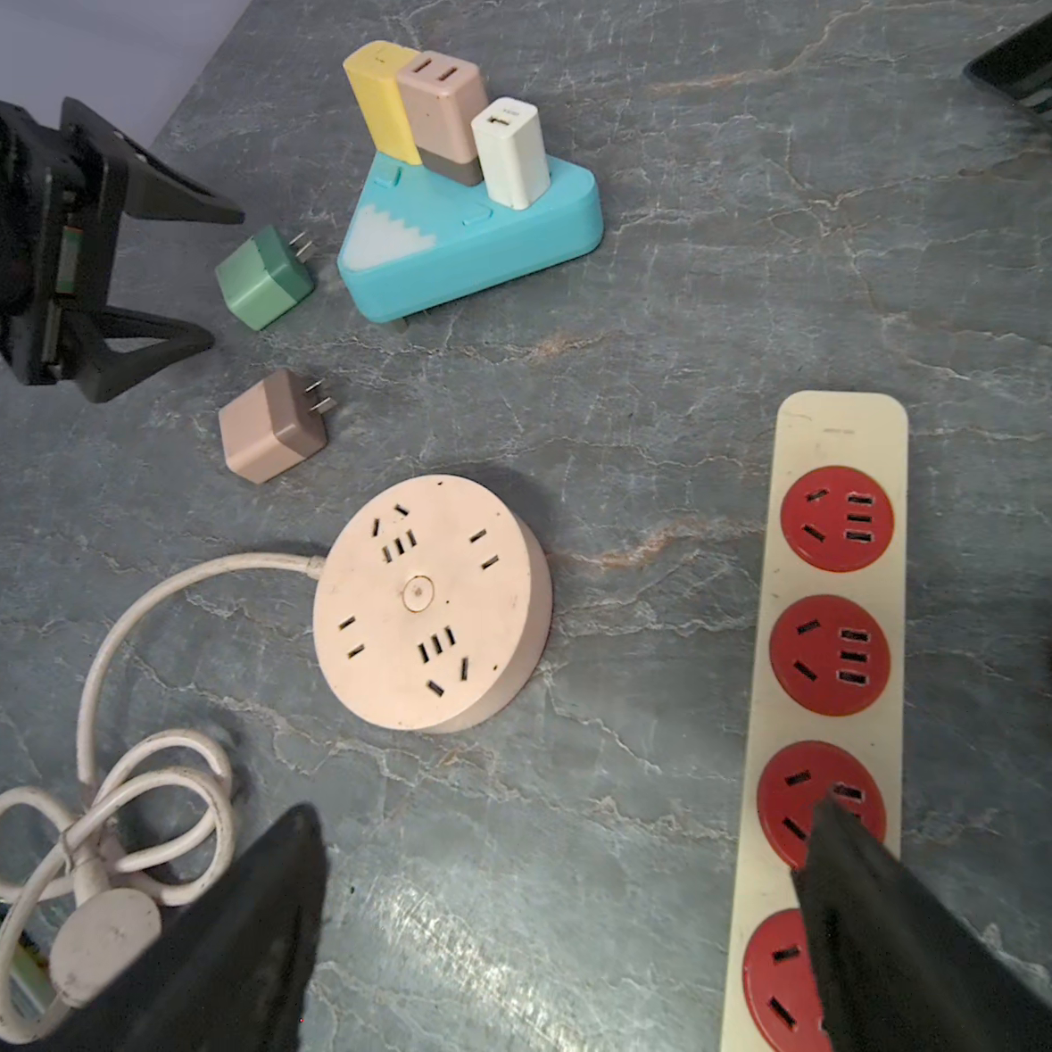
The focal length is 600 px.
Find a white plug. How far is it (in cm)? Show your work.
Location: (512, 153)
Edge pixels: (479, 160), (543, 147)
Size in pixels = sqrt((543 - 479)^2 + (160 - 147)^2) = 65 px
Physical size ≈ 3.0 cm
Distance = focal length * physical size / size in pixels = 600 * 3.0 / 65 = 27.7 cm
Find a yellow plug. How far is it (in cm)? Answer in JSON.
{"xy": [378, 103], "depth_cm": 30.2}
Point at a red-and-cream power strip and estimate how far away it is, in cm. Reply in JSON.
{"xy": [838, 426], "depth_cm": 22.5}
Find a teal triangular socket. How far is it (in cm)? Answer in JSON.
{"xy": [476, 250], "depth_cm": 29.3}
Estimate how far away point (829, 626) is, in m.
0.202
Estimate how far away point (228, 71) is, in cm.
47.8
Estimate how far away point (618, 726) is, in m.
0.238
